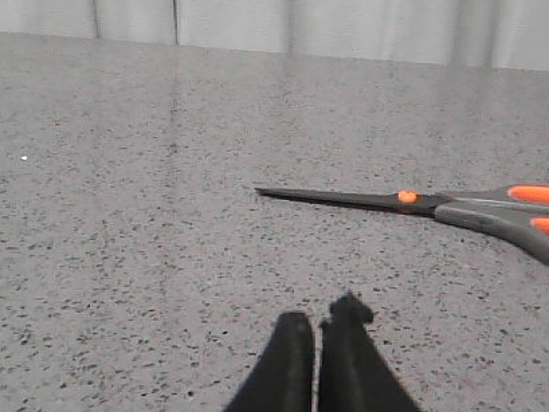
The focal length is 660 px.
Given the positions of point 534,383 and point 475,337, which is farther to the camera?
point 475,337

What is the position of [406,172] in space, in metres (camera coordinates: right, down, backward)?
(0.079, -0.020, -0.394)

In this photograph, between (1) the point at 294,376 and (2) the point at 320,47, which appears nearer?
(1) the point at 294,376

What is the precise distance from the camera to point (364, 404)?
84 mm

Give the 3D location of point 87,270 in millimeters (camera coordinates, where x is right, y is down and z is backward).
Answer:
(-78, 27, -286)

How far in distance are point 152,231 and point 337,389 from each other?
0.772 ft

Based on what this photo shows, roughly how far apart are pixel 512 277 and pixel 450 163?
12.9 centimetres

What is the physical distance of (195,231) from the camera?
0.318m

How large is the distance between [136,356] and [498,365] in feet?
0.428

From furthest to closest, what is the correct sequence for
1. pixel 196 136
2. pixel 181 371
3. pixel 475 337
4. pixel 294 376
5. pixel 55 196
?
1. pixel 196 136
2. pixel 55 196
3. pixel 475 337
4. pixel 181 371
5. pixel 294 376

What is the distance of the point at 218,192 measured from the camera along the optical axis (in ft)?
1.170

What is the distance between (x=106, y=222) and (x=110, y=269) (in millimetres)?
40

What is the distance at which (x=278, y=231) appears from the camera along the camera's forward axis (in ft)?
1.056

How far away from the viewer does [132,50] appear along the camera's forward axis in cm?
59.2

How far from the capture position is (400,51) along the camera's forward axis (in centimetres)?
61.1

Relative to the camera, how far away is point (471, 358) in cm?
24.5

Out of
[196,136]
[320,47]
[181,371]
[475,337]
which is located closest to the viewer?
[181,371]

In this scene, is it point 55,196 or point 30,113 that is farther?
point 30,113

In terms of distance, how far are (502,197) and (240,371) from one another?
0.183 m

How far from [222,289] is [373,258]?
2.88 inches

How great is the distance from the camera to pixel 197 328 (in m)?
0.255

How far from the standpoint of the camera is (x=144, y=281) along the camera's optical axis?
0.281 meters

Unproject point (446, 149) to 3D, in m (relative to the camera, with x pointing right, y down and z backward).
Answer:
(0.114, -0.037, -0.431)
